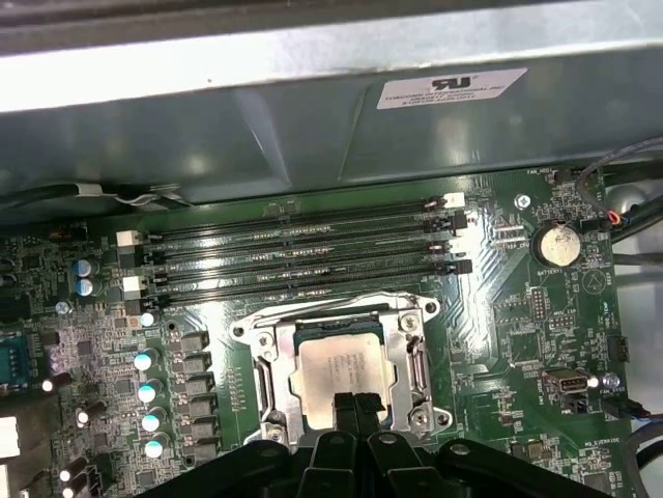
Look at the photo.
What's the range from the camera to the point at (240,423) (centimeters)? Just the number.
19.9
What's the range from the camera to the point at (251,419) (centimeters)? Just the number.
19.9
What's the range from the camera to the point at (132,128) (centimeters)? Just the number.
10.5
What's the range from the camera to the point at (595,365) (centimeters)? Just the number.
20.6
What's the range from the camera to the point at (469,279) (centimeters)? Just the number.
20.3
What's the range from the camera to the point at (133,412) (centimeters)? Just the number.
19.7
